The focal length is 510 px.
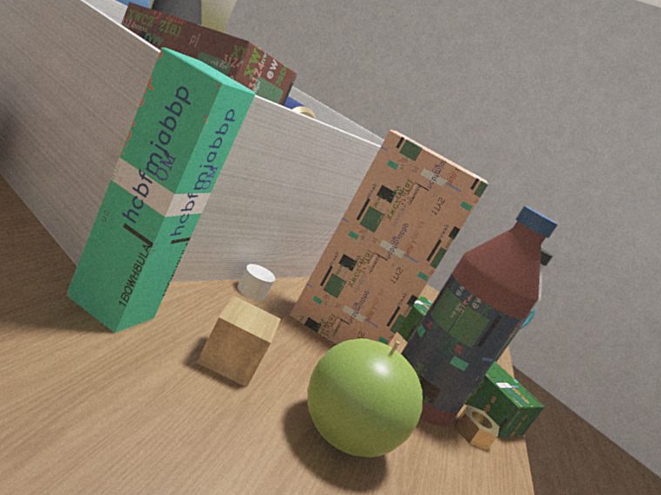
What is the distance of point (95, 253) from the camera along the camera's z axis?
33.5cm

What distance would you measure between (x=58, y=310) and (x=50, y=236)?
0.332ft

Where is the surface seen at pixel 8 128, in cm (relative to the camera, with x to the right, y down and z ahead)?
(-28.4, -10.5, 45.3)

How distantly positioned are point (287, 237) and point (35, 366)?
0.278 meters

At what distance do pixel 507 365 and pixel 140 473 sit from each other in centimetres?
52.2

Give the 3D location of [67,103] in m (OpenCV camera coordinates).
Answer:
(-0.205, -0.112, 0.401)

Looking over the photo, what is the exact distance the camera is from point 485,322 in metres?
0.403

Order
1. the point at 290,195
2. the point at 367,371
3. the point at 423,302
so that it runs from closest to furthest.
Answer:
the point at 367,371 → the point at 290,195 → the point at 423,302

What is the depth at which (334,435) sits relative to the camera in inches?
12.60

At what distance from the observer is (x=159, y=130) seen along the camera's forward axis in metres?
0.307

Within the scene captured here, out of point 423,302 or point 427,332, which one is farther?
point 423,302

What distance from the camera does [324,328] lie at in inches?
18.79

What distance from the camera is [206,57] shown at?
0.472m

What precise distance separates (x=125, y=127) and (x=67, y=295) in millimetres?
122

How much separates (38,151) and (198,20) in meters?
0.464

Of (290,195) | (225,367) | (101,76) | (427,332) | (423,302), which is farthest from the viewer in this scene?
(423,302)

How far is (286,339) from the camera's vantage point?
0.442 metres

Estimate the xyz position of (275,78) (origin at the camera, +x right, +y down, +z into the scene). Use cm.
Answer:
(-5.2, -16.0, 48.5)

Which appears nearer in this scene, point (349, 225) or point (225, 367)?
point (225, 367)

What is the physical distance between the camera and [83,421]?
0.867ft

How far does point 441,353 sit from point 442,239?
0.312 feet

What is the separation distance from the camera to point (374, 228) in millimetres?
448
